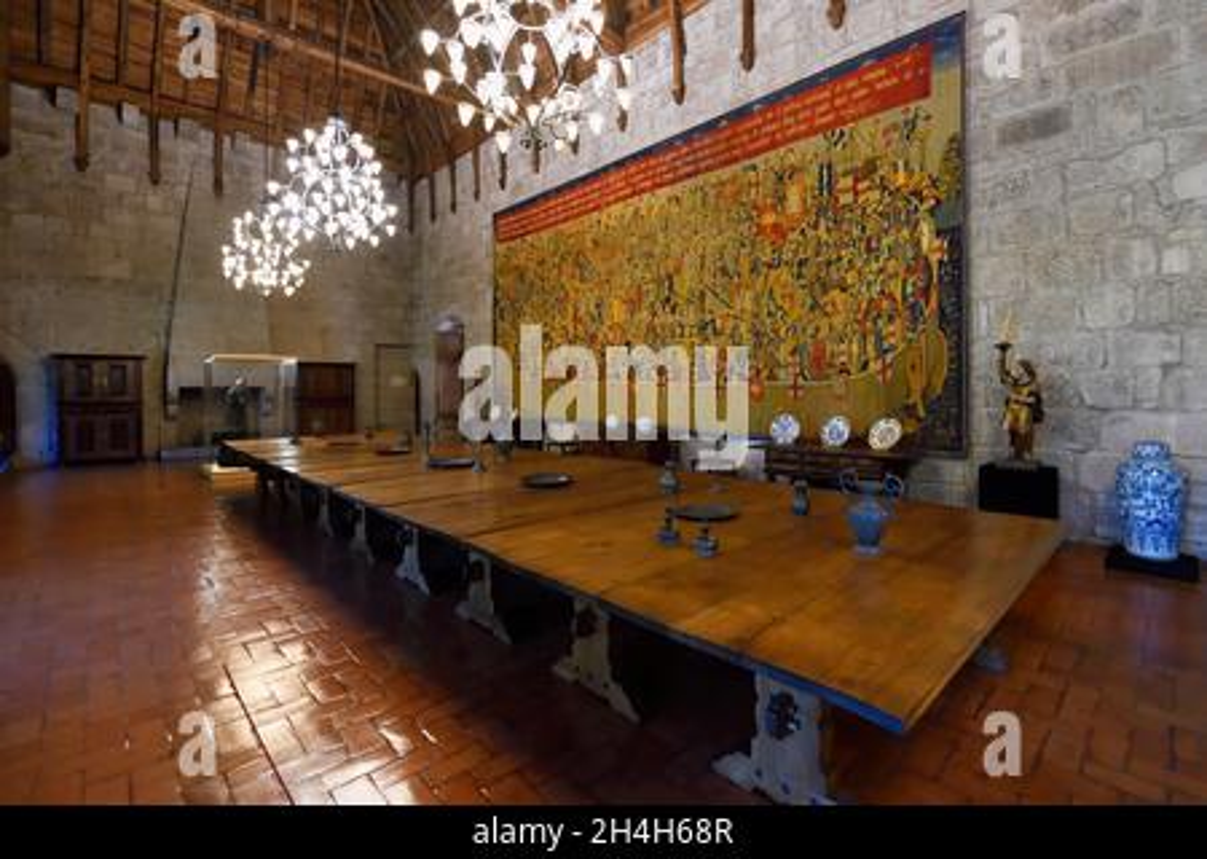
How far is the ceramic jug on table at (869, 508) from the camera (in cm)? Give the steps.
Edge pixels: (873, 477), (873, 554)
Physical size: about 24.2 cm
Size in pixels = 554 - 477 = 77 px
Focal length: about 560 px
Depth = focal length * physical size / size in pixels = 560 * 24.2 / 77 = 176.0 cm
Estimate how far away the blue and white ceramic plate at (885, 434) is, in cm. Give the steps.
Edge pixels: (868, 434), (902, 434)
Physical size: about 27.1 cm
Size in pixels = 902 - 868 = 34 px
Depth = focal length * physical size / size in pixels = 560 * 27.1 / 34 = 446.4 cm
